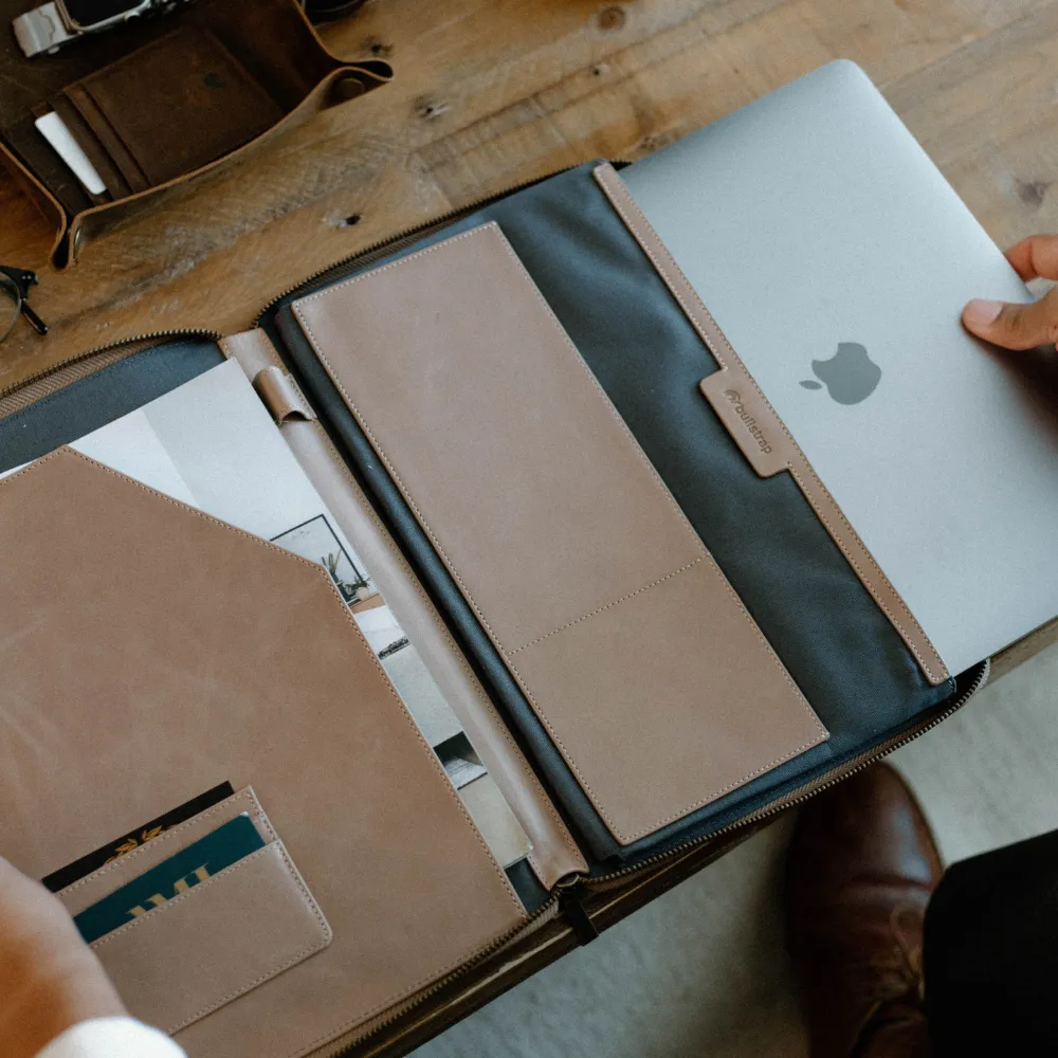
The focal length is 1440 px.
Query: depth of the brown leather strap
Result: About 71.8 centimetres.
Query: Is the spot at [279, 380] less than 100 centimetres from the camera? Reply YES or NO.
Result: YES.
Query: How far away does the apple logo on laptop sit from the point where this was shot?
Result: About 71.9 centimetres.
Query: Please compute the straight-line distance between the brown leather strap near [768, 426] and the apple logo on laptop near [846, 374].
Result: About 4.7 centimetres.
